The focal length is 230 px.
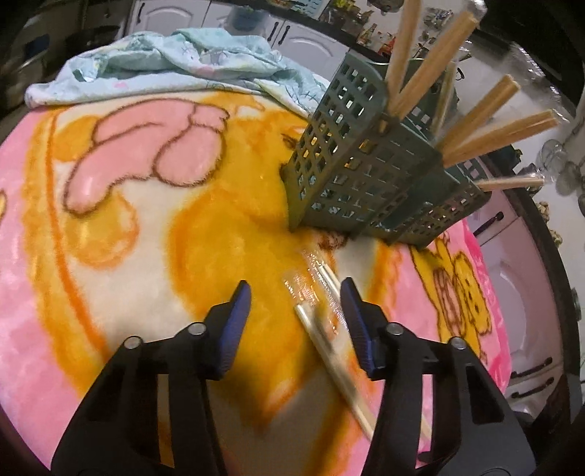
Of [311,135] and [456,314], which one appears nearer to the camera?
[311,135]

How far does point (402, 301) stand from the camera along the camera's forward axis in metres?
0.18

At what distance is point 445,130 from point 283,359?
0.17 meters

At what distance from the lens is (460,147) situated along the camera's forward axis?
0.10 metres

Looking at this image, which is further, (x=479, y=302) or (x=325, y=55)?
(x=325, y=55)

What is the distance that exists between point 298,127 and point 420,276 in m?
0.23

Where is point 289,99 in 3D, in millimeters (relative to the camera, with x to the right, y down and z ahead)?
(-4, -185, 275)

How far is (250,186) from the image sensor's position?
0.17m

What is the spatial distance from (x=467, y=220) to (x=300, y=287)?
22.39 inches

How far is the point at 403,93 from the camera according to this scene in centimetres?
8.3

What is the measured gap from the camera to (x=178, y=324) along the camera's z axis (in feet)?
0.33

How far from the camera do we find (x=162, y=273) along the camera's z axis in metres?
0.11

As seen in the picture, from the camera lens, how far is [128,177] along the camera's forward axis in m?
0.13

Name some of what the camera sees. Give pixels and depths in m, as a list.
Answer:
- green perforated utensil caddy (366, 176): 0.133 m
- crumpled light blue cloth (165, 62): 0.206 m

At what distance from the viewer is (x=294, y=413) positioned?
96 millimetres

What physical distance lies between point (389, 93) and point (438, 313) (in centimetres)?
21.7

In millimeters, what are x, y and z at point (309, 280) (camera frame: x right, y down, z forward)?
(12, 32, 150)

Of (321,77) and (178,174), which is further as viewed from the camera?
(321,77)
